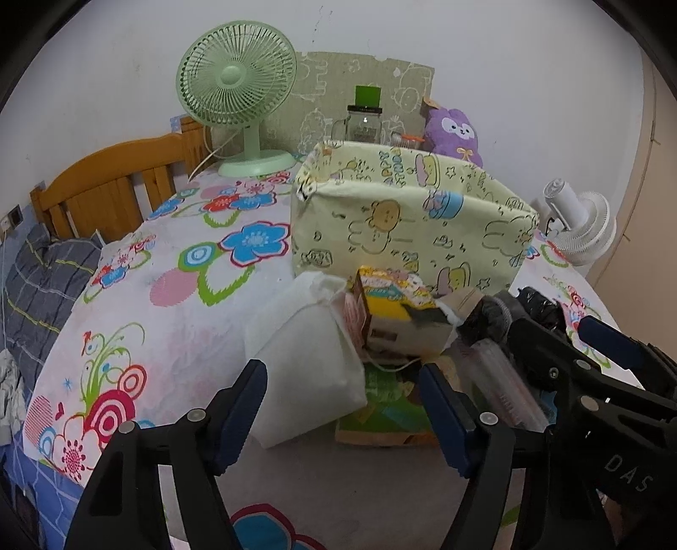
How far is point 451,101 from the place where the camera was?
19.49 inches

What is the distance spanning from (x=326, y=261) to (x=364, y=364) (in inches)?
3.30

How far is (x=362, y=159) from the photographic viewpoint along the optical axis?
270mm

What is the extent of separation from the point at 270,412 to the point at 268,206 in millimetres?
303

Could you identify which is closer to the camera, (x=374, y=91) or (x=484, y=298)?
(x=484, y=298)

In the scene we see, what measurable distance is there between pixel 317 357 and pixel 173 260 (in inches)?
9.00

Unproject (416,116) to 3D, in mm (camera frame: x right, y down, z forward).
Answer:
(195, -462, 532)

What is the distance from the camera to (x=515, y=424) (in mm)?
114

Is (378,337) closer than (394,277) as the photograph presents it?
Yes

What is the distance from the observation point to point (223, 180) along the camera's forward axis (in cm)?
44.2

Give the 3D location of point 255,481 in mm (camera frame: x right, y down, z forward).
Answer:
(-47, 102, 111)

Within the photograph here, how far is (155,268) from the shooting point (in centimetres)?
23.5

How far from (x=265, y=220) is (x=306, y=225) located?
0.563 feet

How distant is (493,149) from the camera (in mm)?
580

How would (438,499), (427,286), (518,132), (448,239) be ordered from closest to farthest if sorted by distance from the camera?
(438,499) < (448,239) < (427,286) < (518,132)

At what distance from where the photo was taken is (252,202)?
1.172 feet

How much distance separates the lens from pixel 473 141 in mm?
480

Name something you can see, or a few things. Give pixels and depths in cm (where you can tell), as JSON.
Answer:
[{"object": "yellow fabric bin", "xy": [405, 228], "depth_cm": 17.1}, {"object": "glass jar", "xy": [363, 123]}, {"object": "table", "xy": [177, 321], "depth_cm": 18.8}, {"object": "green desk fan", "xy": [237, 85], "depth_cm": 29.4}, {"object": "flat green pack", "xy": [381, 410], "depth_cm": 12.6}]
